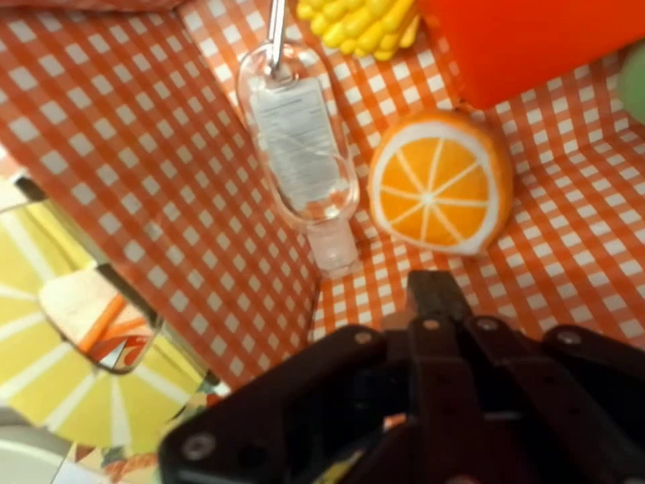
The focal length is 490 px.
| closest to lens, the spot at pixel (x=29, y=150) or the spot at pixel (x=388, y=157) | spot at pixel (x=29, y=150) |
| distance from the spot at pixel (x=174, y=285) to the spot at pixel (x=93, y=173) (centimeters) | 4 |
| true distance the spot at pixel (x=388, y=157) to the spot at pixel (x=187, y=310) (centimeters) | 10 |
